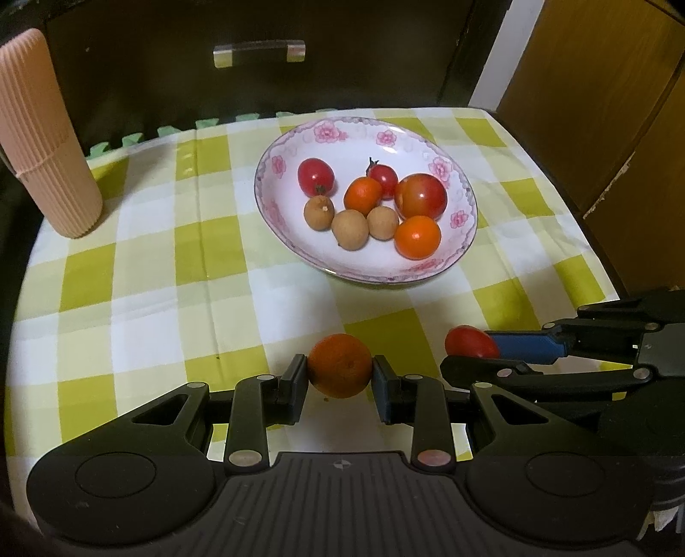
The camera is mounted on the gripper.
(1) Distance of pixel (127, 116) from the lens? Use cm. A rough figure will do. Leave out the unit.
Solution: 26
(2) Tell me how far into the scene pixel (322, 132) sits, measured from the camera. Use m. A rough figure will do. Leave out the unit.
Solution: 0.28
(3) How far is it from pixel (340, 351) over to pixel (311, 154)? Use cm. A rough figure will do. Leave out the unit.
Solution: 20
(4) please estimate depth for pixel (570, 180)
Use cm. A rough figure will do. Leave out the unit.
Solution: 62
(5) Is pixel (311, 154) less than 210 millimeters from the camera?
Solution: no
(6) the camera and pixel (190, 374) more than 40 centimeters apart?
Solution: no
